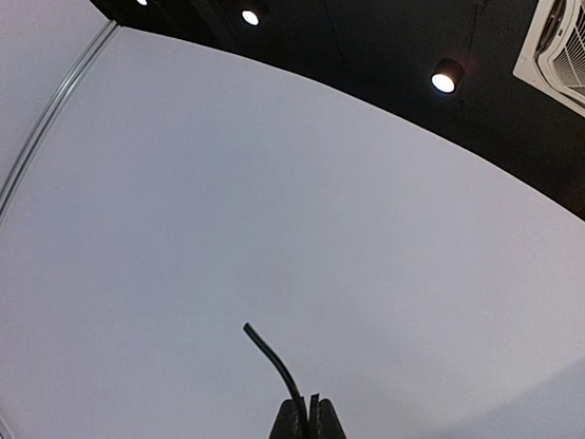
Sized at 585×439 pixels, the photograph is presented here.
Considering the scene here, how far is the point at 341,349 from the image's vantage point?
0.422 meters

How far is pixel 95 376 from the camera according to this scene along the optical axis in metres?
0.513

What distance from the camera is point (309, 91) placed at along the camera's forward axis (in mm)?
523

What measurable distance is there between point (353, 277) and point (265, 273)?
0.116m

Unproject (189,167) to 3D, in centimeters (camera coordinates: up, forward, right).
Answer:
(8.3, 55.3, -16.3)

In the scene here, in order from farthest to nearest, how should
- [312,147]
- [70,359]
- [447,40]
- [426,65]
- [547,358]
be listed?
[426,65], [447,40], [70,359], [312,147], [547,358]

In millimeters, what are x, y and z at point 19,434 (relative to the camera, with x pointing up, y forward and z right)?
(-467, 536, -609)

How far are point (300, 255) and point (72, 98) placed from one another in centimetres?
68.1

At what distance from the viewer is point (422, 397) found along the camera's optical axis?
14.92 inches

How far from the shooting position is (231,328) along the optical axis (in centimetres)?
46.9

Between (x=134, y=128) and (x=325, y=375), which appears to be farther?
(x=134, y=128)

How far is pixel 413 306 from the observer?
1.344 feet

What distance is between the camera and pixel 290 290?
0.459 meters

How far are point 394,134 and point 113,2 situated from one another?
4.409m

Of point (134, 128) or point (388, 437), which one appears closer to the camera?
point (388, 437)

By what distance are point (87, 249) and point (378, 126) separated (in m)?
0.534

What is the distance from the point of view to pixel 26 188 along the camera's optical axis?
27.21 inches

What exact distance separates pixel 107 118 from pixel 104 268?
308 millimetres

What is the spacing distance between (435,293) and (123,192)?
52.2 centimetres

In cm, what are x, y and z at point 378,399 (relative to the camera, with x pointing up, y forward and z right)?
(-22.0, 39.3, 10.4)

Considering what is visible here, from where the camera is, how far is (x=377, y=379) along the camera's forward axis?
1.314 feet

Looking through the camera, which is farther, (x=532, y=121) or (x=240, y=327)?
(x=532, y=121)

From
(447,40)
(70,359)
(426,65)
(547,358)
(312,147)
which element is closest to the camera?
(547,358)
